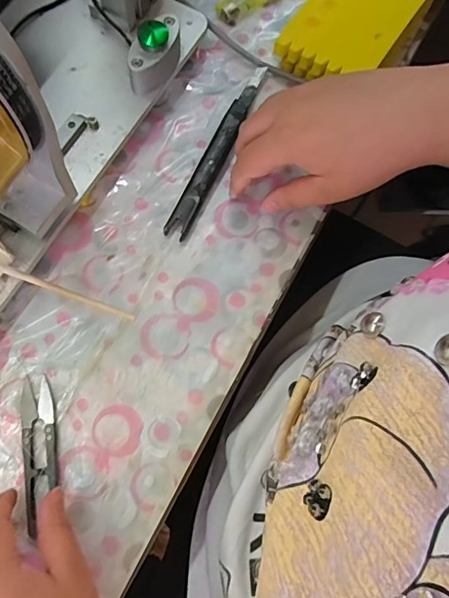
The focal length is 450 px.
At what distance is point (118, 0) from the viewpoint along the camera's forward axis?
345mm

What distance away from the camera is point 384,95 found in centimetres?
27.5

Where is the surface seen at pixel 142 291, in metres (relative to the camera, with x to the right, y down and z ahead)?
(-0.061, -0.005, 0.326)

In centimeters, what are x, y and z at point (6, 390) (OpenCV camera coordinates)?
(-15.1, 6.4, 29.7)

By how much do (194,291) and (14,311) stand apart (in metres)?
0.133

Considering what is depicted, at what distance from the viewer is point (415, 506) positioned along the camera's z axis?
164 mm

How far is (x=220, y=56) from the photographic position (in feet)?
1.270

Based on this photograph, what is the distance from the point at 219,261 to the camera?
1.113 ft

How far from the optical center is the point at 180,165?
14.13 inches

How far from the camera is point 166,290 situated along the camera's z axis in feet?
1.078

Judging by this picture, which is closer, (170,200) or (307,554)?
(307,554)

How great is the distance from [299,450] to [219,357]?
10.3 cm

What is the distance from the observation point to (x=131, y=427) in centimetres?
29.6

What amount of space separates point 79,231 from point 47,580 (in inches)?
9.03

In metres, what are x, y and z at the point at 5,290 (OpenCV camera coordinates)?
(-0.151, -0.006, 0.298)

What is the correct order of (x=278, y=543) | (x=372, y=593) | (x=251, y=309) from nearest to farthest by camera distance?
1. (x=372, y=593)
2. (x=278, y=543)
3. (x=251, y=309)

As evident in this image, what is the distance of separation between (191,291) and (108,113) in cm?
15.4

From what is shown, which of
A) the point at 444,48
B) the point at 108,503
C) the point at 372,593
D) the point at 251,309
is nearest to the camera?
the point at 372,593

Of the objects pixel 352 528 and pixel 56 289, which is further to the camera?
pixel 56 289

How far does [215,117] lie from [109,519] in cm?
30.9

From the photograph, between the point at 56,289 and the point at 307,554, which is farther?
the point at 56,289

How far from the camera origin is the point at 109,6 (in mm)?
353

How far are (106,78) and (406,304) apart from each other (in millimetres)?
286
